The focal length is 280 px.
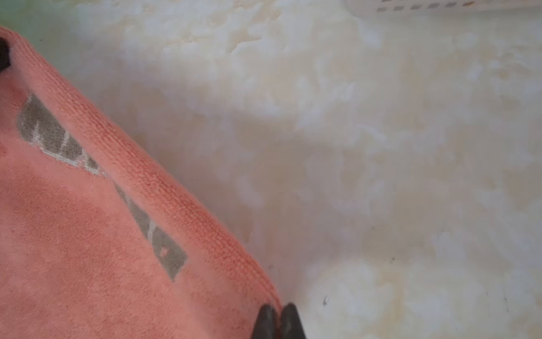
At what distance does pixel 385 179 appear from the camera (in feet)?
0.589

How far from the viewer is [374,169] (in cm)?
18.2

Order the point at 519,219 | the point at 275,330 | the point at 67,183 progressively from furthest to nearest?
the point at 67,183
the point at 519,219
the point at 275,330

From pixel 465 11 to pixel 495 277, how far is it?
16.2 cm

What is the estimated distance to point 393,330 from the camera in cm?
16.7

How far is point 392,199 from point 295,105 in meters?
0.088

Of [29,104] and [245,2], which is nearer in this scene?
[29,104]

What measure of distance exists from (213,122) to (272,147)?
47 mm

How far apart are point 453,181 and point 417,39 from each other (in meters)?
0.095

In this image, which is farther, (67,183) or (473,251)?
(67,183)

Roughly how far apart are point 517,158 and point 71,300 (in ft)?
1.019

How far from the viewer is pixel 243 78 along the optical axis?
0.203 meters

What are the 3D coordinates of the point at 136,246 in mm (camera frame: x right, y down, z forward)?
(-94, 50, 197)

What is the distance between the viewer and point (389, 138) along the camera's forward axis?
7.20 inches

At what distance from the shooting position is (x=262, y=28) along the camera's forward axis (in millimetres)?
207

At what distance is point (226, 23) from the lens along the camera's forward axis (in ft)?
0.695

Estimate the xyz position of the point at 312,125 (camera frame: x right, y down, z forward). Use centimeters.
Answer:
(2.9, -2.9, 19.1)

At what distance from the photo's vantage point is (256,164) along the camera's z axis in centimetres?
19.3

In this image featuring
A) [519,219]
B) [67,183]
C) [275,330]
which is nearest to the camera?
[275,330]

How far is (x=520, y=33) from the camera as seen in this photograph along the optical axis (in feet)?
0.595

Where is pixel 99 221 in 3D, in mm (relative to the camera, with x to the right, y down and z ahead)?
(-124, 35, 204)

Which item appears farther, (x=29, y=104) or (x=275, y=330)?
(x=29, y=104)

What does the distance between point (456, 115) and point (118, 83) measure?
0.246 metres
